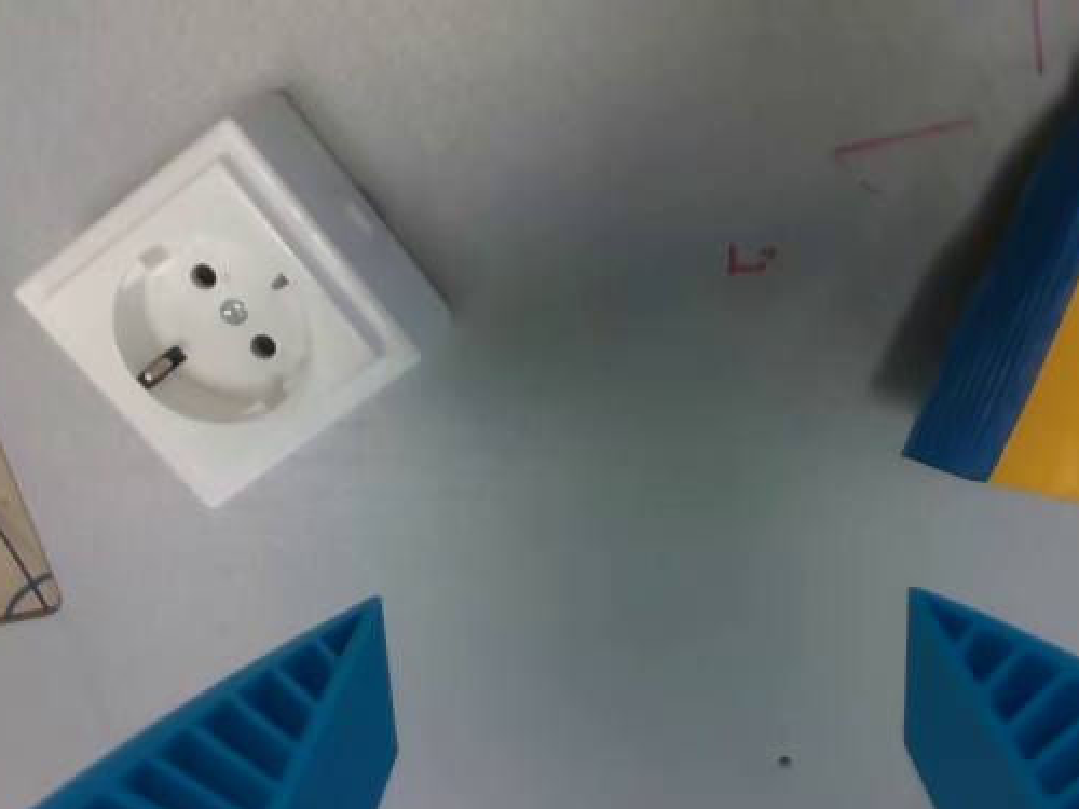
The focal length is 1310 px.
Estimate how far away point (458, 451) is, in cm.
33.9
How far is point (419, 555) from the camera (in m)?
0.351
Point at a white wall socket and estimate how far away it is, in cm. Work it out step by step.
Location: (242, 300)
Opposite edges: (117, 405), (366, 202)
Size in the image = √((366 − 117)² + (405 − 202)²) = 321 px
Physical size ≈ 7.2 cm
Depth = focal length × physical size / size in the image = 1310 × 7.2 / 321 = 29.4 cm
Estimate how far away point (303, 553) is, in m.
0.350
